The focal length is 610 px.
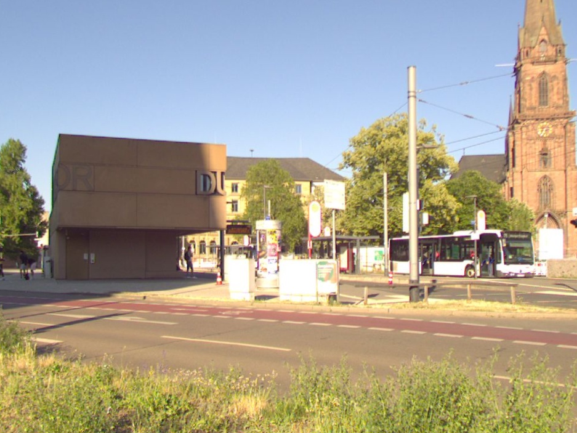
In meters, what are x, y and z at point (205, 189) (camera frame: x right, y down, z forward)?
(-4.73, -1.47, 34.38)

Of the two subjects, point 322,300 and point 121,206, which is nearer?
point 322,300

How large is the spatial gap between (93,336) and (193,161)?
76.0 ft

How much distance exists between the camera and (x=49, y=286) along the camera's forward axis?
102 feet

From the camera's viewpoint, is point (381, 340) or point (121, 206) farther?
point (121, 206)

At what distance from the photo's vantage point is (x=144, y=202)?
1289 inches

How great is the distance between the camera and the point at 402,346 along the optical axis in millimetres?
10171

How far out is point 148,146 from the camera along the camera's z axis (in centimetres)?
3303

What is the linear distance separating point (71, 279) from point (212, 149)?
10.9m

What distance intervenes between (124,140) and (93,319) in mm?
19553

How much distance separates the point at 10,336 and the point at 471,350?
6991 millimetres

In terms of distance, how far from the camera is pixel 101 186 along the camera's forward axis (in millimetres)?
31939

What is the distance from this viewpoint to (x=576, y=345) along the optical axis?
406 inches

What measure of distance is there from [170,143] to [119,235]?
21.0 ft

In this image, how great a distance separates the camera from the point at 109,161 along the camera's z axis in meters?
32.2

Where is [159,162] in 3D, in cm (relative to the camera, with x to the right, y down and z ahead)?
(-710, -287, 3325)

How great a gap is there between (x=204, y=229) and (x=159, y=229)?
2.54m

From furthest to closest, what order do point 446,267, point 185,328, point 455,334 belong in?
point 446,267 → point 185,328 → point 455,334

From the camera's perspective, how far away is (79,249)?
34.8m

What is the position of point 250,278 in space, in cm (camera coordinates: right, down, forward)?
(-129, 197, 2005)

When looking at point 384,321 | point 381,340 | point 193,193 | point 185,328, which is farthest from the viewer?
point 193,193

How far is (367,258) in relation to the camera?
210 ft

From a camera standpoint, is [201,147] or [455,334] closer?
[455,334]
